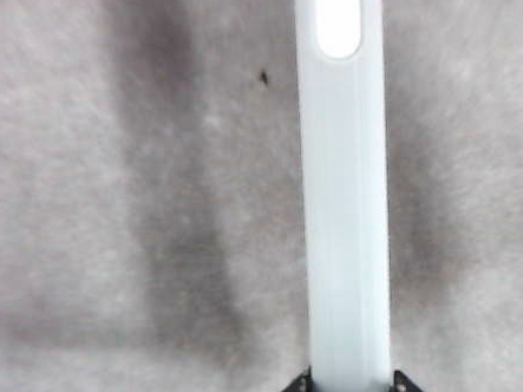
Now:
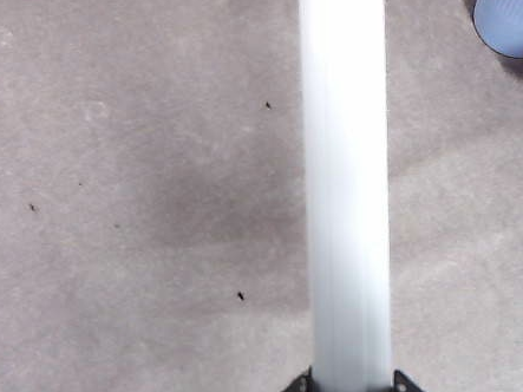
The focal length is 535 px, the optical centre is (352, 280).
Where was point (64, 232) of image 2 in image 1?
out of view
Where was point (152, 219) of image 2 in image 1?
[5, 276]
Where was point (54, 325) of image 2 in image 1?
out of view
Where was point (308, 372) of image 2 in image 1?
on the gripper
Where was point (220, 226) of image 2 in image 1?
[130, 310]
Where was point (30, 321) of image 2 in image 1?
out of view
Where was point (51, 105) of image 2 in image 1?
out of view
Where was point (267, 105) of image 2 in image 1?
[263, 78]
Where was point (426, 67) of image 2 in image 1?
out of view
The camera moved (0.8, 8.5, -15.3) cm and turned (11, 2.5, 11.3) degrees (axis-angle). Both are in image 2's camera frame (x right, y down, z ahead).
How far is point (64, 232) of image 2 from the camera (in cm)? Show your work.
Same point in image 1: out of view, so can't triangulate
Estimated depth ≈ 29.7 cm
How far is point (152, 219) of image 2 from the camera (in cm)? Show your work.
Same point in image 1: (5, 276)
Lens distortion: small
With the camera's turn undone = (5, 276) rotated by (-11, -2.5, -11.3) degrees = (-24, 456)
Shift in y = 456 - 219 = 237 px
Pixels from centre = 456 - 280 = 176 px
Depth = (focal length · move down - pixels from centre · move ahead) / shift = (535 · 8.5 - 176 · (-15.3)) / 237 = (4547.5 - (-2692.8)) / 237 = 7240.3 / 237 = 30.5 cm
